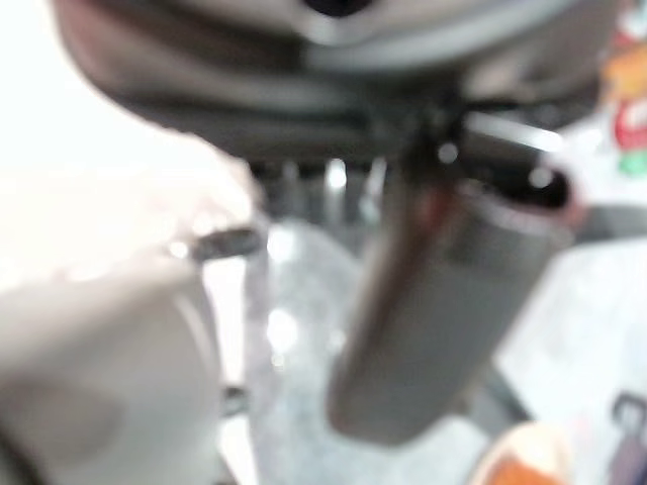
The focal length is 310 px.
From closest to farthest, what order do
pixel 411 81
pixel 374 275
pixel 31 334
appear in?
1. pixel 411 81
2. pixel 374 275
3. pixel 31 334

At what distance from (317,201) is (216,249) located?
0.510 metres

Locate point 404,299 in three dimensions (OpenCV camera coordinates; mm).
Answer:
(14, 10, 65)

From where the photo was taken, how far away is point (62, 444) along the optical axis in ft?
0.311

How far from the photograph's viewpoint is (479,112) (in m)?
0.052

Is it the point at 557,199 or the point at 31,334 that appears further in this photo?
the point at 31,334

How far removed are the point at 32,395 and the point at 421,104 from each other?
13.3 centimetres

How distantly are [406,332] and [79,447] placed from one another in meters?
0.115

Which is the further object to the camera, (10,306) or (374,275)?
(10,306)

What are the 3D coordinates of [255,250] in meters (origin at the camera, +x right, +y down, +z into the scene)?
(-0.165, -0.008, 0.610)

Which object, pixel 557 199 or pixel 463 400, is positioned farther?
pixel 463 400

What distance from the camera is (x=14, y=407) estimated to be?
0.086 meters

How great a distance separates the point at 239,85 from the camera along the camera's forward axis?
52mm

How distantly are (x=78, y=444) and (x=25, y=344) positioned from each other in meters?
0.037

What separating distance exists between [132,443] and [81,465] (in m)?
0.021

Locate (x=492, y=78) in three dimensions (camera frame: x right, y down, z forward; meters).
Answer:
(0.024, -0.027, 0.047)

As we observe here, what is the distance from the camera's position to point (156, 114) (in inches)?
2.41

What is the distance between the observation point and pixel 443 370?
7.1 centimetres

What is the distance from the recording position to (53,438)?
9.3 cm

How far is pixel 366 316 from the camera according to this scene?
76mm

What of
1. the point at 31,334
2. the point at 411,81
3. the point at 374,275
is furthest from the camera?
the point at 31,334

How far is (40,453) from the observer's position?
0.088 meters

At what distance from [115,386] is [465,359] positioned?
0.124 meters
